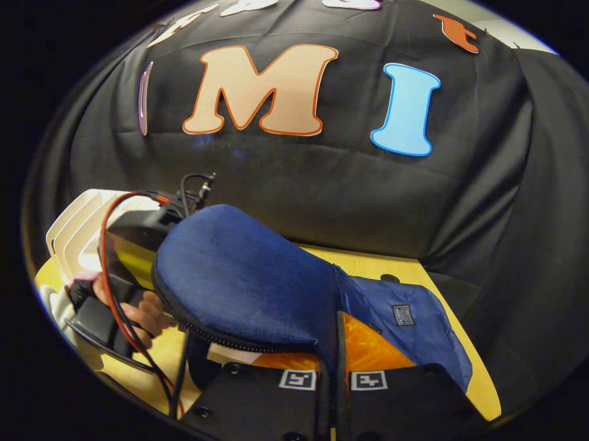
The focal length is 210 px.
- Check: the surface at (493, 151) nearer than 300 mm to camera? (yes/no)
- no
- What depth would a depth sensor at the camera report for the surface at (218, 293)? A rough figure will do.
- 92 mm
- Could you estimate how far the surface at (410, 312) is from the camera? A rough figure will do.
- 261 mm
